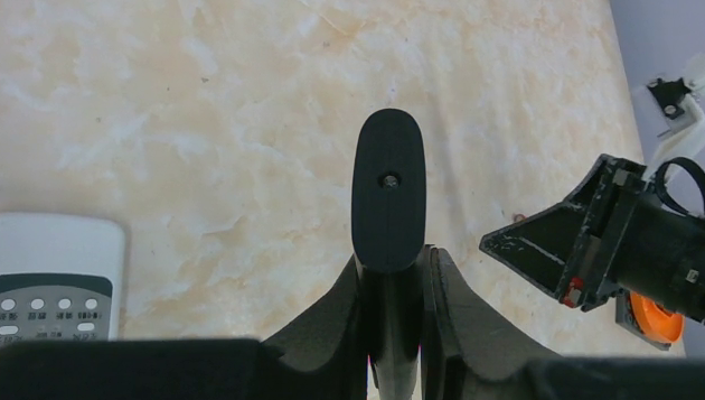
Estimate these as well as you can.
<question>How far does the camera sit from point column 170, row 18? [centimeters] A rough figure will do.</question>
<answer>29 cm.</answer>
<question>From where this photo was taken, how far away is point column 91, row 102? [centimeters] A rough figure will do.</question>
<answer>26 cm.</answer>
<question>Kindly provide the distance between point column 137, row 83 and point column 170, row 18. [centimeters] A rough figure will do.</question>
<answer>5 cm.</answer>
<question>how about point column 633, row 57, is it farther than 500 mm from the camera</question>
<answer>Yes.</answer>
